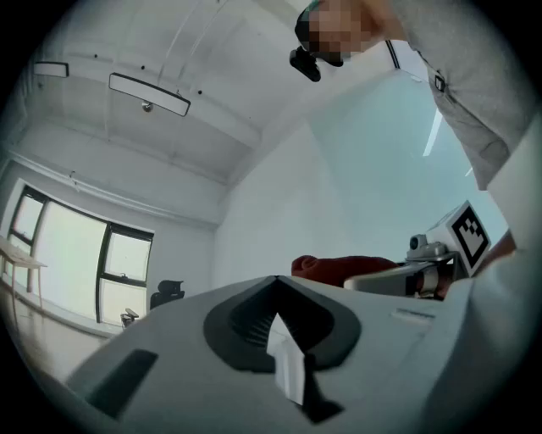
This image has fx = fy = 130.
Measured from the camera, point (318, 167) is 852 mm away.
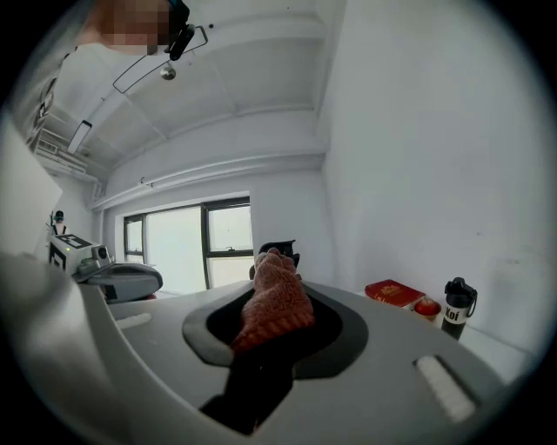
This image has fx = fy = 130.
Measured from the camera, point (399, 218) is 541 mm away.
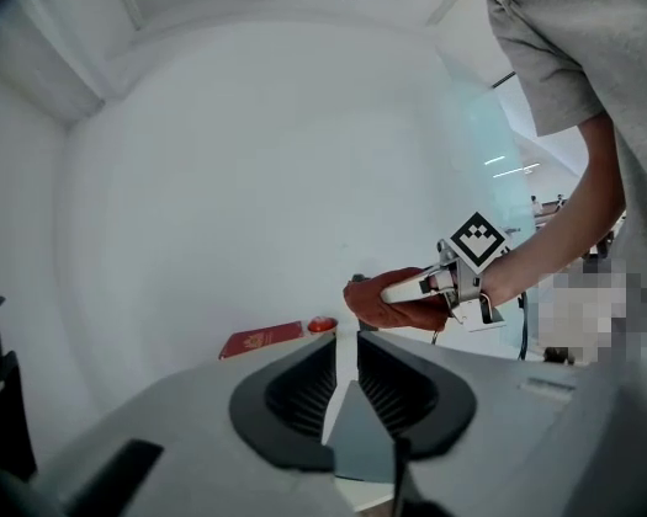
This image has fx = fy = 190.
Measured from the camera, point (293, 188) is 716 mm away.
